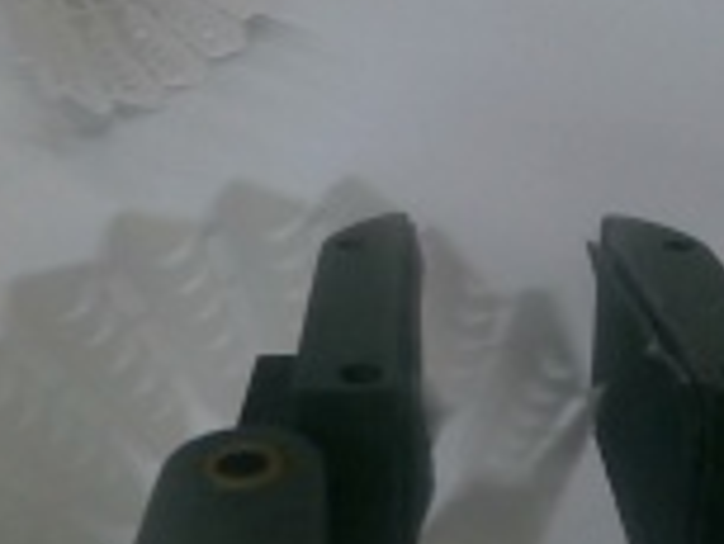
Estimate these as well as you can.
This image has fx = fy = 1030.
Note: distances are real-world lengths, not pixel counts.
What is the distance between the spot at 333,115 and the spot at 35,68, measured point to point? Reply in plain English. It comes to 74 mm.
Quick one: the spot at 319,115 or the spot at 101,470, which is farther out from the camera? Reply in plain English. I'd go with the spot at 319,115.
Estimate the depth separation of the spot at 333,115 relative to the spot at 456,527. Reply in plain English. My estimate is 57 mm.
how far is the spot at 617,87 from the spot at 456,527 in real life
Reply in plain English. 102 mm or so.
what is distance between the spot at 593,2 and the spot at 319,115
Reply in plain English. About 69 mm.
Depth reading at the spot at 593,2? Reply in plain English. About 232 mm from the camera.
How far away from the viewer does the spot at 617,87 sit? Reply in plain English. Approximately 215 mm.
